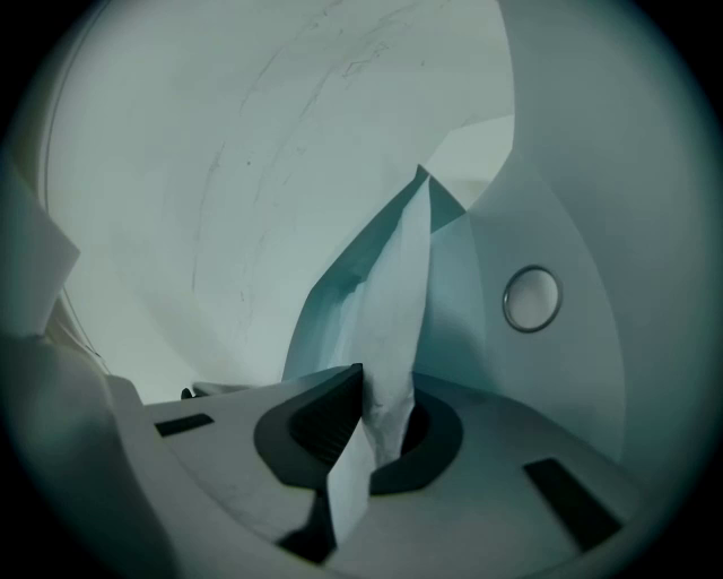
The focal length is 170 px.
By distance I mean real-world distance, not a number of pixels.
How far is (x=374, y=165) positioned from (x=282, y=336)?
453 millimetres

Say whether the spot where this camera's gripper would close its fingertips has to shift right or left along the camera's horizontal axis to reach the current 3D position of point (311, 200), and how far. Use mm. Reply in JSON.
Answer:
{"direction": "left", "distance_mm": 84}

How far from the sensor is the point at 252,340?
0.42 metres

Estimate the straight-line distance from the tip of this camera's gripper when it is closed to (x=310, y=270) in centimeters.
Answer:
27.1

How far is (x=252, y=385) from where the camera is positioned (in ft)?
1.81

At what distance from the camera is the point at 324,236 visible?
0.31 m

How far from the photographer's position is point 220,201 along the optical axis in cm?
24.2

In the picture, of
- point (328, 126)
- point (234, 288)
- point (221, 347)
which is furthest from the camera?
point (221, 347)

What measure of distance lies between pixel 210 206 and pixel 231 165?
0.09 meters

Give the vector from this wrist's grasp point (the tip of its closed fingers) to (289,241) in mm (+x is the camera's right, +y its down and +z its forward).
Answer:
(-133, -135, 200)

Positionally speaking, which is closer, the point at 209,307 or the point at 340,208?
the point at 340,208

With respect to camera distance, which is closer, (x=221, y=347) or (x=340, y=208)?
(x=340, y=208)

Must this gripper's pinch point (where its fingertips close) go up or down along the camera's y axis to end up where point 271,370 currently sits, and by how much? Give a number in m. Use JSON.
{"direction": "down", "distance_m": 0.243}

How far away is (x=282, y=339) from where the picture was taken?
0.44m

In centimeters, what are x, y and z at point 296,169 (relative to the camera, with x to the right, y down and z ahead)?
(-11.2, -19.3, 24.4)

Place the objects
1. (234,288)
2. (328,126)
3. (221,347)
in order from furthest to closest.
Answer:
(221,347) > (234,288) > (328,126)

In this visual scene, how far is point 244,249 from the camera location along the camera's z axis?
297 mm

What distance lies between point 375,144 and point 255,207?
23.6 centimetres

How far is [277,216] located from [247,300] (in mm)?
212

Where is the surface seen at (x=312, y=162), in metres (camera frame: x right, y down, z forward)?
(-0.084, -0.202, 0.242)

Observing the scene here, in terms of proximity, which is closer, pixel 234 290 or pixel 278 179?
pixel 278 179

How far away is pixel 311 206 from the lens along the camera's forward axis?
0.920ft

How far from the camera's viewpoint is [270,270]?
33.0cm

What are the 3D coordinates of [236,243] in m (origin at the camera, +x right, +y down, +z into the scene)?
(-0.250, -0.080, 0.287)

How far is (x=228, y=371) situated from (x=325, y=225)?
63.2cm

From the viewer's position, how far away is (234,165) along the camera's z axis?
0.711ft

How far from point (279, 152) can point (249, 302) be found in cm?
32.3
